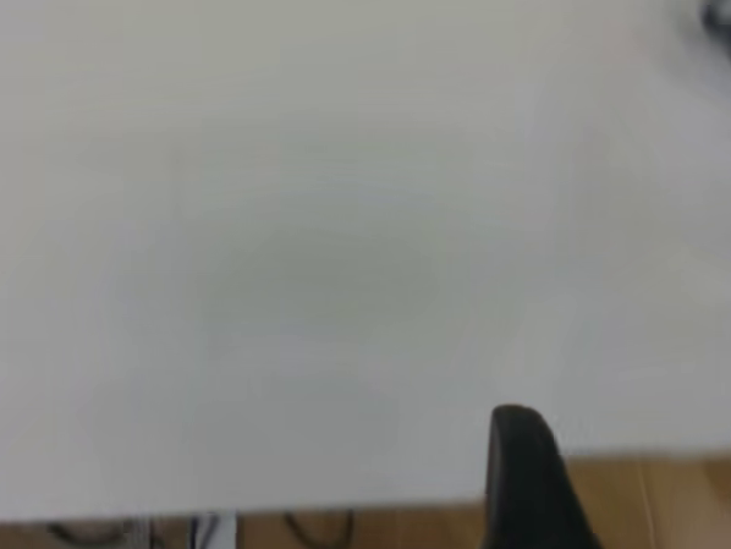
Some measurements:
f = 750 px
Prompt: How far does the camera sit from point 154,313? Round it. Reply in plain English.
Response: Estimated at 19 inches.

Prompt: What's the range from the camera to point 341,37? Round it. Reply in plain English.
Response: I'd estimate 23 inches.

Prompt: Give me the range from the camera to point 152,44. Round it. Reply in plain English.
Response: 23 inches or so.

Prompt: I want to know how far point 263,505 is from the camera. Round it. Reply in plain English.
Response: That's 17 inches.

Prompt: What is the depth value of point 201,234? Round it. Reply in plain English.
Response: Looks like 20 inches.

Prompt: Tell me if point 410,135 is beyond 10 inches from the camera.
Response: yes

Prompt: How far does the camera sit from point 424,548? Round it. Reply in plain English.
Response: Estimated at 53 inches.

